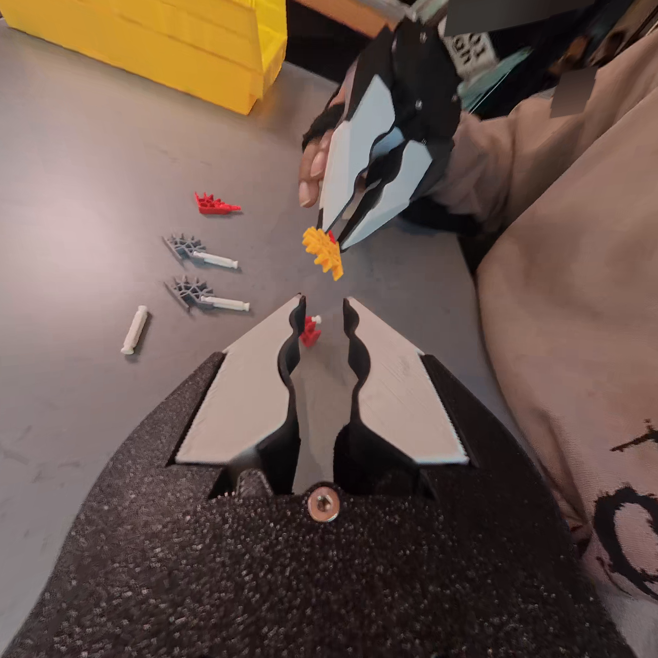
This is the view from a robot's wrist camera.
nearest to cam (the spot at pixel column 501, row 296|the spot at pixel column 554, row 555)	The spot at pixel column 554, row 555.
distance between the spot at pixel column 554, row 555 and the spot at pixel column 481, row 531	1.3 cm.
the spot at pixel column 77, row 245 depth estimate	19.4 cm.
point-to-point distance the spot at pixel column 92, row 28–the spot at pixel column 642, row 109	54.4 cm.
